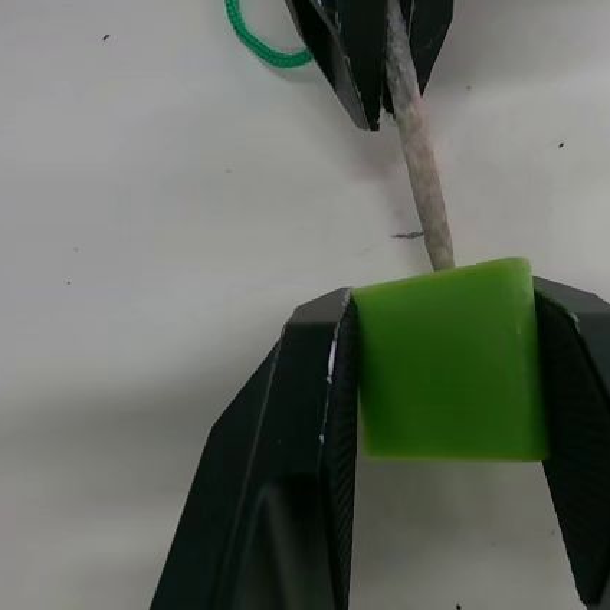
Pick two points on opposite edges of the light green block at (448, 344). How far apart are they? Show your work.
Real size: about 2.8 cm
Edge pixels: (443, 272), (457, 459)
Apparent size = sqrt((457 - 443)^2 + (459 - 272)^2) = 188 px
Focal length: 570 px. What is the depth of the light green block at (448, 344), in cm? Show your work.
Depth = focal length * real size / apparent size = 570 * 2.8 / 188 = 8.5 cm
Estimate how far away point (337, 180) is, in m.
0.12
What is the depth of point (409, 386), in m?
0.09
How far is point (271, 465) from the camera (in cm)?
6.1
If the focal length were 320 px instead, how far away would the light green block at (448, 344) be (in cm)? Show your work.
Depth = focal length * real size / apparent size = 320 * 2.8 / 188 = 4.8 cm
